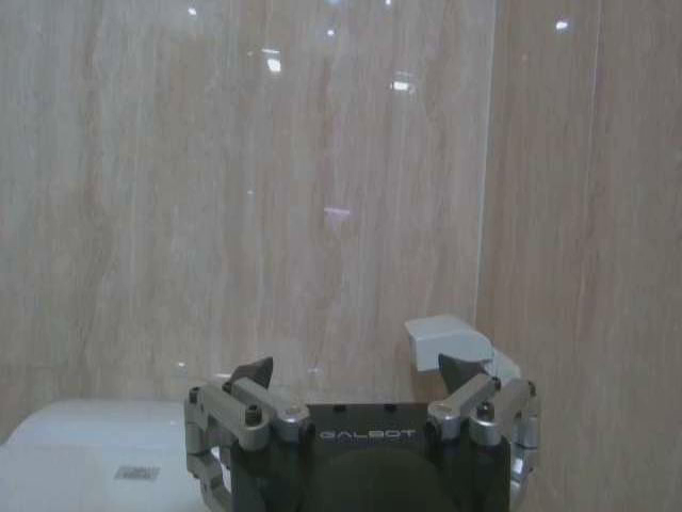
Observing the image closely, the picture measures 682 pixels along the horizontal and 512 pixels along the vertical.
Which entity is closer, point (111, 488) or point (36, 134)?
point (111, 488)

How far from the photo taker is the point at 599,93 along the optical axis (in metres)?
0.367

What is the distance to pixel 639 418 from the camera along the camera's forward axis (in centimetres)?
29.7

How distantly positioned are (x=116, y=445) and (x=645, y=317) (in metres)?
0.532

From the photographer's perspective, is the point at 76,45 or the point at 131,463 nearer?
the point at 131,463

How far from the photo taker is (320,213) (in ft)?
1.921

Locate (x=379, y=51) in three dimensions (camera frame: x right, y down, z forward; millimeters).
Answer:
(59, -274, 599)

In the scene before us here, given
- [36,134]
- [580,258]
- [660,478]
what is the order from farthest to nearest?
[36,134] → [580,258] → [660,478]

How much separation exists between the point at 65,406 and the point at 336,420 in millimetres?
512

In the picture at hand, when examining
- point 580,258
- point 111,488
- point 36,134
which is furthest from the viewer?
point 36,134

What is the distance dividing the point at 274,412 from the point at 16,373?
25.86 inches

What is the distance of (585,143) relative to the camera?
38.1 centimetres

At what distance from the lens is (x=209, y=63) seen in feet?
1.889

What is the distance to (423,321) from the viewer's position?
0.544 metres

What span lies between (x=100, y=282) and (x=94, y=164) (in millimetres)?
144

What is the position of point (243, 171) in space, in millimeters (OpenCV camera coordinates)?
(-170, -114, 576)

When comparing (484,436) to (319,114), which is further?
(319,114)

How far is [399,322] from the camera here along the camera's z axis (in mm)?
595

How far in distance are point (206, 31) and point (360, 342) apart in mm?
470

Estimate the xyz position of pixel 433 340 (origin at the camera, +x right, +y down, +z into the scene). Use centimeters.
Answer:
(11.8, 7.9, 47.0)

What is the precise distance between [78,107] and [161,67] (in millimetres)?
142

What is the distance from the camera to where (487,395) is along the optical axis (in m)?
0.156

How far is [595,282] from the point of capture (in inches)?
13.94
